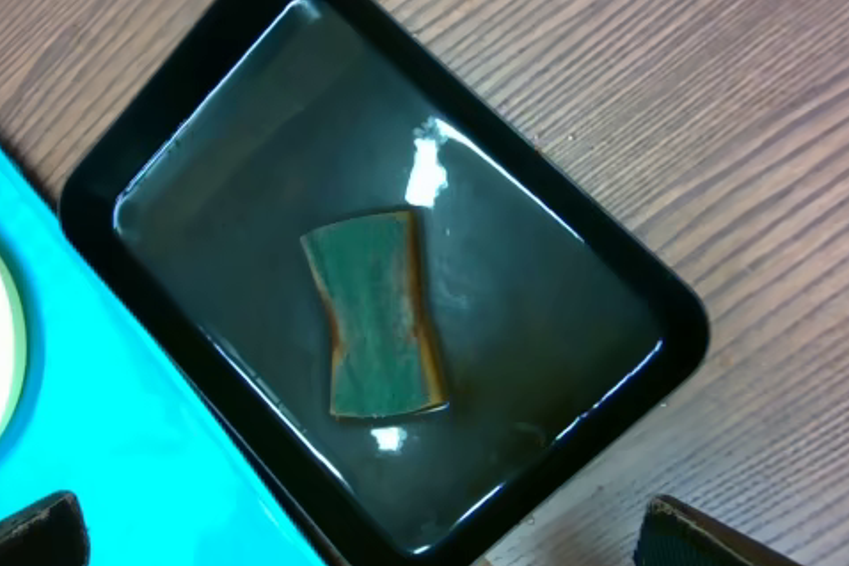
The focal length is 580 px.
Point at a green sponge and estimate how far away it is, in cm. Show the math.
Position in the image: (375, 316)
Edges: (357, 218), (392, 415)
Span in pixels = sqrt((392 - 357)**2 + (415 - 218)**2) = 200 px
Actual span ~ 9.6 cm
Distance from the camera = focal length * actual span / span in pixels = 580 * 9.6 / 200 = 27.8 cm
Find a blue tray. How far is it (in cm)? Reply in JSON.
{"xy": [150, 476], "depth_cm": 32.6}
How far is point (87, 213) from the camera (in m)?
0.311
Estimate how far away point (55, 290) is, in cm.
34.1
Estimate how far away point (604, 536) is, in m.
0.274
